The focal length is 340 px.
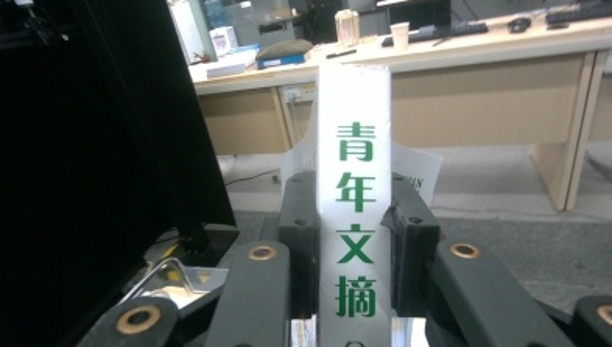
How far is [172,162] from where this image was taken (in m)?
1.445

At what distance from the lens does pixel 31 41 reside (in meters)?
1.065

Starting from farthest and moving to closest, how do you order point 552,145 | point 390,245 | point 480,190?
point 480,190 → point 552,145 → point 390,245

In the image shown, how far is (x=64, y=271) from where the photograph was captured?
1217 mm

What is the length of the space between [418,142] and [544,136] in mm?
481

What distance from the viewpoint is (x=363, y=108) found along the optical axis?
0.088m

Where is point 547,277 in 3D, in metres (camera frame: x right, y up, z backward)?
(0.857, -0.370, -1.169)

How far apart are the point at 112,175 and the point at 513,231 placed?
166.3 cm

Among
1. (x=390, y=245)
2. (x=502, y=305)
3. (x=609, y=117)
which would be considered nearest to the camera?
(x=502, y=305)

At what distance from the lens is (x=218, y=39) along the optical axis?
4772 millimetres

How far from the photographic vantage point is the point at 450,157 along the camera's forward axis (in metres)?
2.040

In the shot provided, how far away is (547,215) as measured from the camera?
143.8cm

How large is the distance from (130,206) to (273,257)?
157.4 cm

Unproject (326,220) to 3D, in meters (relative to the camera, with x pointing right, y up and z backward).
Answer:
(0.005, -0.012, -0.088)

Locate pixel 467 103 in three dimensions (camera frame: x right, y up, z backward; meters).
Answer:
(0.644, 0.278, -1.325)

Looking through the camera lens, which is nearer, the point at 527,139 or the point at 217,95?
the point at 527,139

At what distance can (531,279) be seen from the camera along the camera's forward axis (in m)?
1.179

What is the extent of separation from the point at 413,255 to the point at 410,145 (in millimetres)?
1476

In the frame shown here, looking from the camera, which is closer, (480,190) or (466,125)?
(466,125)

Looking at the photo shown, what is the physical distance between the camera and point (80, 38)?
1.206 m

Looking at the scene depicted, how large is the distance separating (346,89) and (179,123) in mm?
1370

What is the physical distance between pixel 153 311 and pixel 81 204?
1.438m

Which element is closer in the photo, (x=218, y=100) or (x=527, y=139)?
(x=527, y=139)
